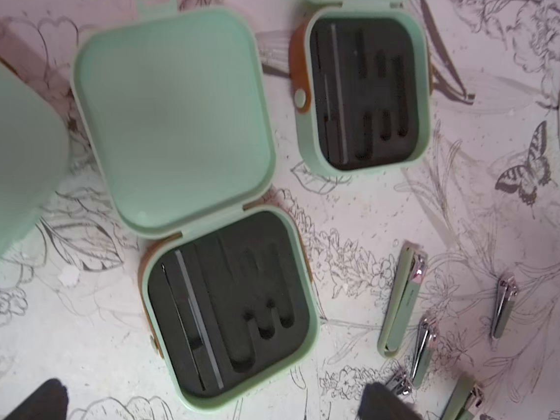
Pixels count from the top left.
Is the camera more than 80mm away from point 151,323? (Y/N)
Y
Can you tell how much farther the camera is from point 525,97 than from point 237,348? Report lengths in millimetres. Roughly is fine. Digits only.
148
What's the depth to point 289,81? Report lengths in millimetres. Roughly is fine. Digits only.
235
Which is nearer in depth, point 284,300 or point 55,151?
point 55,151
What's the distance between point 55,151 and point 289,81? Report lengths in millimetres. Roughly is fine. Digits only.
156
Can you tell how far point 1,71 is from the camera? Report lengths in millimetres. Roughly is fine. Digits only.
131
